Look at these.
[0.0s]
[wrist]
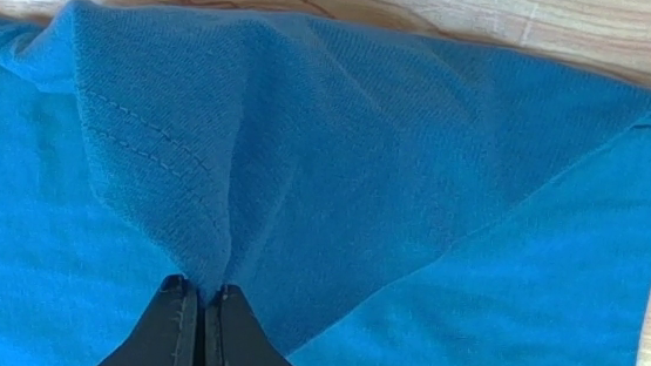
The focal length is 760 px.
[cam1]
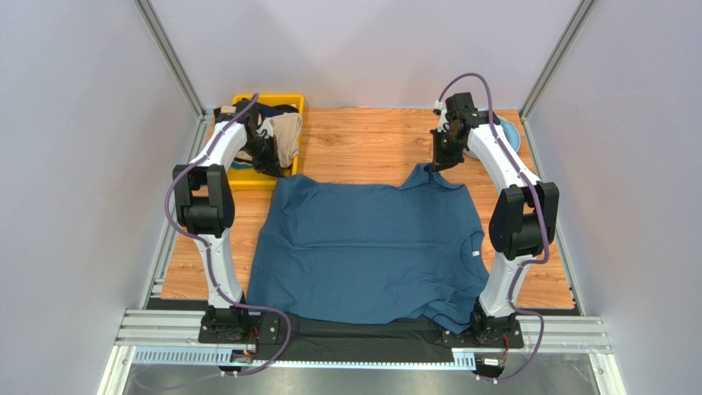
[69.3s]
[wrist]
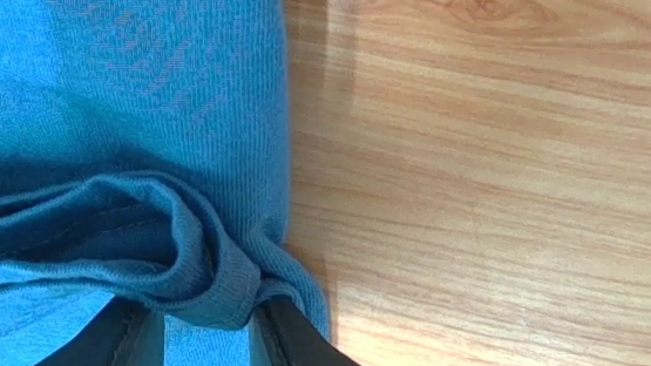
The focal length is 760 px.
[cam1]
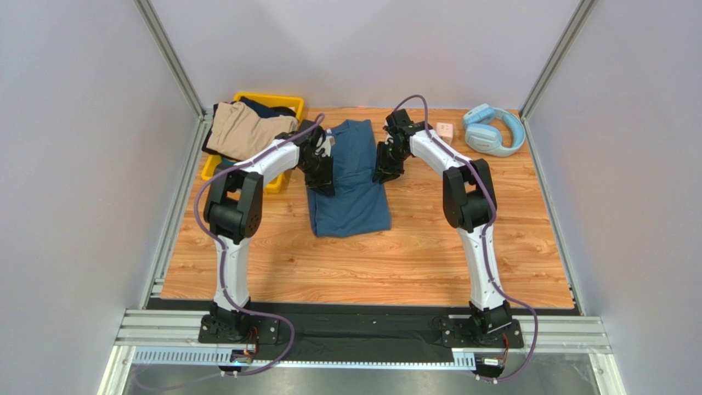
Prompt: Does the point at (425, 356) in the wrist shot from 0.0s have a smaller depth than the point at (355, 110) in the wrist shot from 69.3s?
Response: nope

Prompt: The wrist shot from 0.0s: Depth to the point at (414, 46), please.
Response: 23 cm

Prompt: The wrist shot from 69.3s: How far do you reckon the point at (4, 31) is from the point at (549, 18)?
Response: 9 cm

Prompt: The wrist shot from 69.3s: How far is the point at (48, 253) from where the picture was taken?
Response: 14 cm

